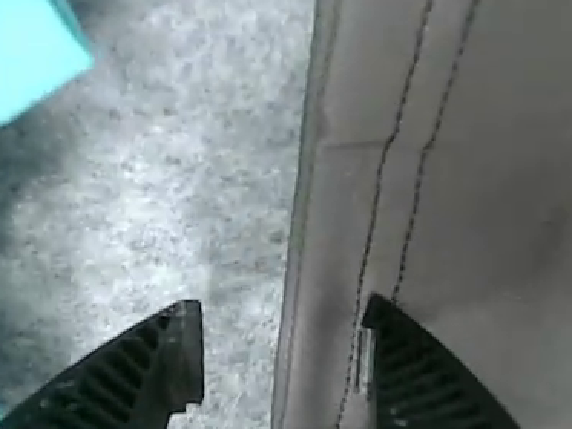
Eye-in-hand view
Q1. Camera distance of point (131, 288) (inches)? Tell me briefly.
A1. In camera coordinates, point (131, 288) has a depth of 5.1 in.

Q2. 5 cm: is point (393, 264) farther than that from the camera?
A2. Yes

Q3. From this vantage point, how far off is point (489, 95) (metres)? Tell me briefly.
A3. The depth of point (489, 95) is 0.116 m.

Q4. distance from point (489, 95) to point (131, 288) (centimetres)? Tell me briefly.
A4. Point (489, 95) and point (131, 288) sit about 7.2 cm from each other.

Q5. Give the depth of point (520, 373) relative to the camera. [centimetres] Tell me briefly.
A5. Looking through the camera, point (520, 373) is about 13.9 cm away.

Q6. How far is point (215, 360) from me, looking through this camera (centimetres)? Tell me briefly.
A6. Point (215, 360) has a depth from the camera of 13.9 cm.

